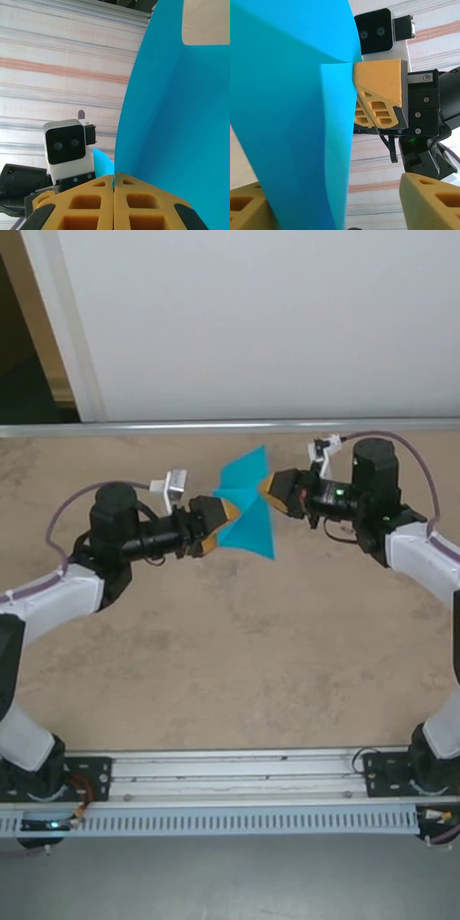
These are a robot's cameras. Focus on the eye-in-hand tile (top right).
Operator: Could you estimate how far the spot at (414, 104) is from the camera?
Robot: About 17.2 cm from the camera.
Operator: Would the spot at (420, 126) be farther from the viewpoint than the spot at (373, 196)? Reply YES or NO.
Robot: NO
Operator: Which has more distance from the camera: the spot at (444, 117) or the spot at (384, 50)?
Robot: The spot at (444, 117) is the farther one.
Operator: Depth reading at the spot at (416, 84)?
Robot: It's roughly 18.1 cm from the lens.
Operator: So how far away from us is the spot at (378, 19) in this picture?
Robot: I'd say 19.0 cm.
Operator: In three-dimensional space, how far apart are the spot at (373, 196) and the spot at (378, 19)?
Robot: roughly 72.1 cm
